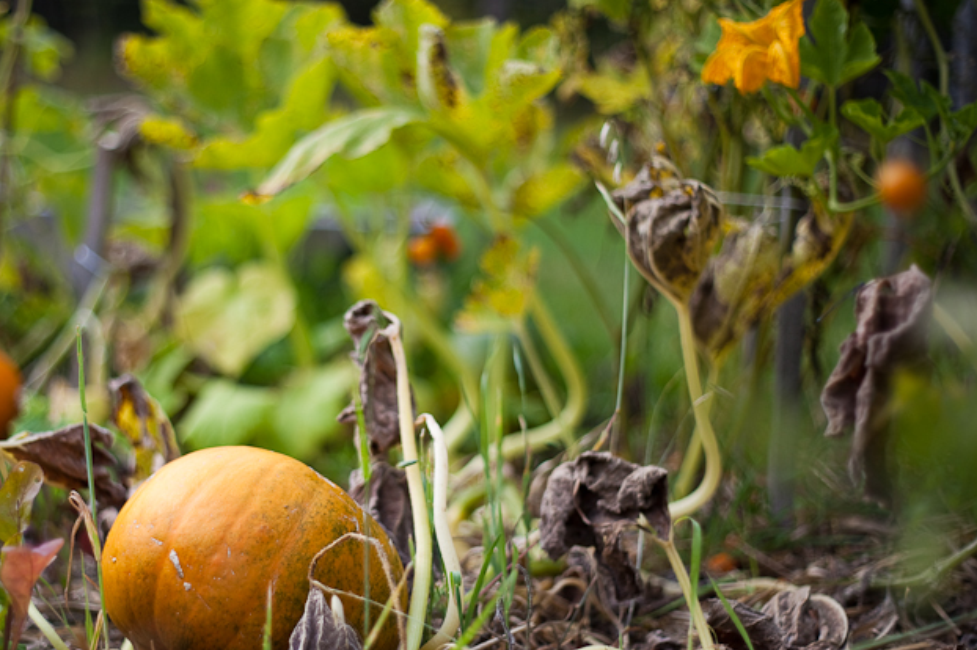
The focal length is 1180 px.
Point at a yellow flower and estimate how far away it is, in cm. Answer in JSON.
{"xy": [759, 49], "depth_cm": 91.7}
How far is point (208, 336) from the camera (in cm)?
174.3
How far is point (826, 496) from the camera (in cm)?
133.0
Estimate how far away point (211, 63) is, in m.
1.659
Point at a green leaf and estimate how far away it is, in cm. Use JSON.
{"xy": [335, 143], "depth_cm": 120.1}
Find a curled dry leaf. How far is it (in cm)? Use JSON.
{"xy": [875, 366], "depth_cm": 96.0}
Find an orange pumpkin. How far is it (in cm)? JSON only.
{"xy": [239, 561], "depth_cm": 84.4}
